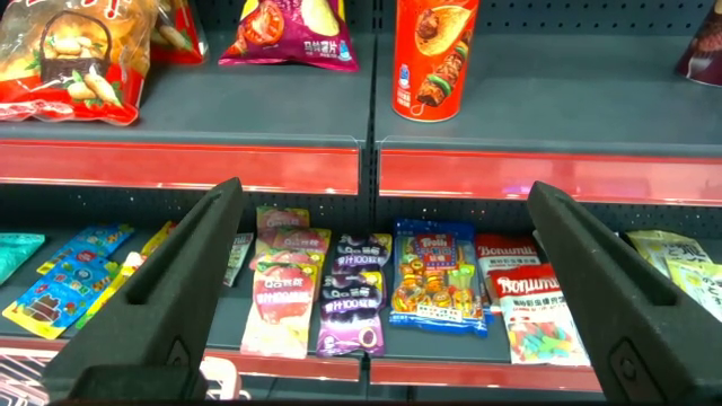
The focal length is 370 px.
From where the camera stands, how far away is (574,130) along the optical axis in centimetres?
32.0

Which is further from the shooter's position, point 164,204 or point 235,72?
point 164,204

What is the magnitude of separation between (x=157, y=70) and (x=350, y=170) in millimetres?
296

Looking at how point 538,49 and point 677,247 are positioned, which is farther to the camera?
point 677,247

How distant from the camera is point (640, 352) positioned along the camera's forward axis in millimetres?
76

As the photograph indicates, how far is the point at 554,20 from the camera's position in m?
0.50

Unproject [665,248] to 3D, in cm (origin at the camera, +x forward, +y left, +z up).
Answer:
(72.9, -60.3, -7.6)

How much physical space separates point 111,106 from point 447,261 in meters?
0.56

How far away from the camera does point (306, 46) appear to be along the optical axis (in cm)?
41.1

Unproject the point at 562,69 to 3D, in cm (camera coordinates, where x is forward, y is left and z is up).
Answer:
(42.5, -23.2, 16.5)

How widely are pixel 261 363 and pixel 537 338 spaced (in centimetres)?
45.3

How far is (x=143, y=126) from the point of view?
1.084 feet

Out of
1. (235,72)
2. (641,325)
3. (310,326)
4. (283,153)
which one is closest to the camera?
(641,325)

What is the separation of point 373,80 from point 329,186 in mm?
166

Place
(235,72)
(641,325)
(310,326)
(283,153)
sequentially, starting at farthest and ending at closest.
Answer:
(310,326)
(235,72)
(283,153)
(641,325)

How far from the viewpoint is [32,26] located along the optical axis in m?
0.34

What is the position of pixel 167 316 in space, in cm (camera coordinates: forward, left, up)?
(7.4, 4.0, -2.2)

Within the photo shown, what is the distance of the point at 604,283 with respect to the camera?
8.8 cm

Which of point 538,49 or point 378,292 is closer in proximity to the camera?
point 538,49

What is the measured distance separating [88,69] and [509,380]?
68.9 cm

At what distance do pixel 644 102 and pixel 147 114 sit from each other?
19.29 inches

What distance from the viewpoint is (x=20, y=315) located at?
64.3cm

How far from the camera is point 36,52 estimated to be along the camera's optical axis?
336 millimetres
